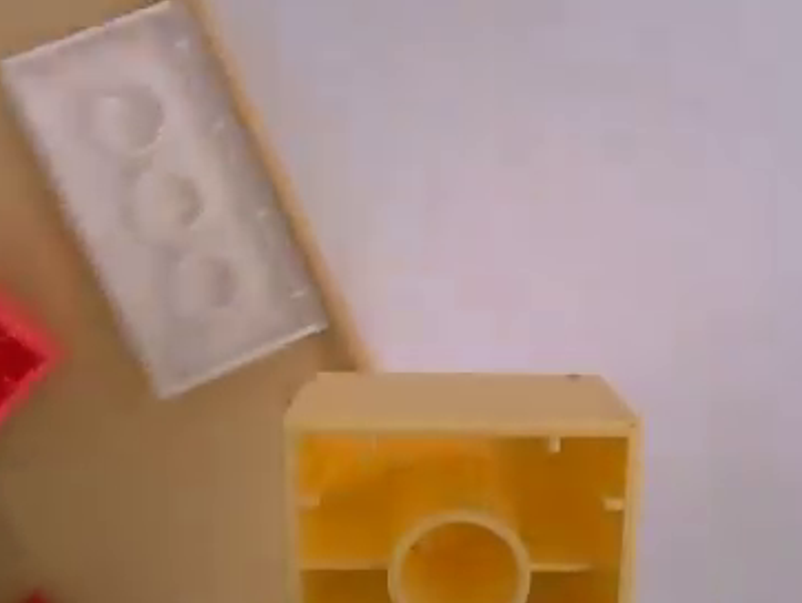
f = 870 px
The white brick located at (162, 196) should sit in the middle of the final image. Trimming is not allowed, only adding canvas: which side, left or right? left
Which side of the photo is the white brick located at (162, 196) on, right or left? left
